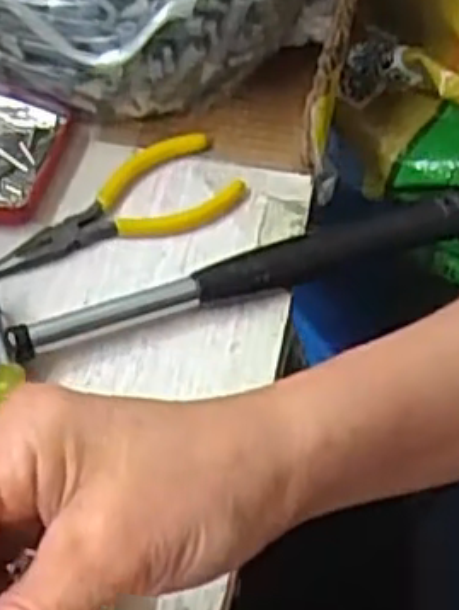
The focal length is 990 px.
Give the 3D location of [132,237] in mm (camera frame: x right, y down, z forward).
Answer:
(-44, -31, 449)

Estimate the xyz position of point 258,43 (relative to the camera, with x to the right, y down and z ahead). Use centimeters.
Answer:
(1.5, -12.7, 47.6)

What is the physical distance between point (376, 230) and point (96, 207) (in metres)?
0.126

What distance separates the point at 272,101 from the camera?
1.661 ft

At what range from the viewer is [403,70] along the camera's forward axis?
518 mm

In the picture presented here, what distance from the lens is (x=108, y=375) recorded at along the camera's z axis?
1.343ft

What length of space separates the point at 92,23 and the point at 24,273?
119mm

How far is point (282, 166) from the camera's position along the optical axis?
48.8 centimetres

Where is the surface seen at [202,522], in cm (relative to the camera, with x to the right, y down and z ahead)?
(-0.7, 5.2, 25.2)

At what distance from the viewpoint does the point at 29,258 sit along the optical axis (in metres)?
0.437

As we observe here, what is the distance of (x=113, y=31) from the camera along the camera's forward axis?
44.4 cm

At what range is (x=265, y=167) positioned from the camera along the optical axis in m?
0.480

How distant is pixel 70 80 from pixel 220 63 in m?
0.073

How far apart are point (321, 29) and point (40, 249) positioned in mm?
181

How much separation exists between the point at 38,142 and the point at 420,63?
0.200 metres

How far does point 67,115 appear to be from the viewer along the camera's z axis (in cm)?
48.3

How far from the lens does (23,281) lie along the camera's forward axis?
43.4cm
